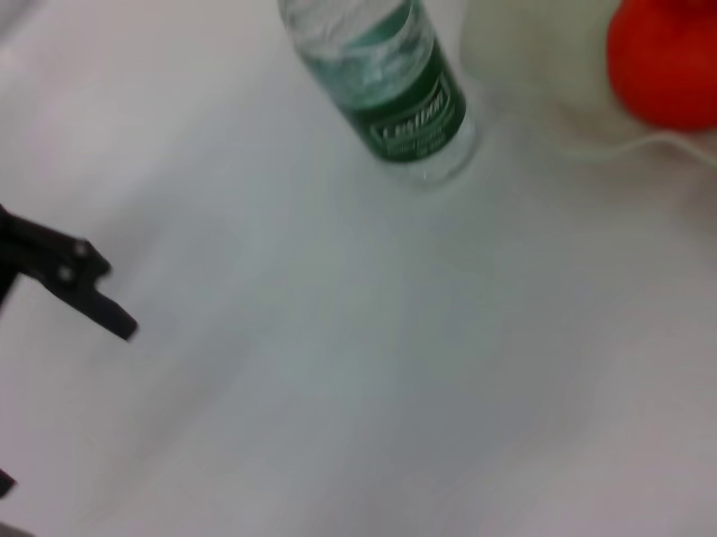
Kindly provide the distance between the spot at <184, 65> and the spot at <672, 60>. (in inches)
13.7 in
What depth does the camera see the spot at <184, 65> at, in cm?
51.1 cm
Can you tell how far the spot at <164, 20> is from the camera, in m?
0.543 m
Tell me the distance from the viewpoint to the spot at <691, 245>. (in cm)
31.2 cm
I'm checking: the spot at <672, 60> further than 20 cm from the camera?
yes
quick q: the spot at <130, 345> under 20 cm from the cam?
no
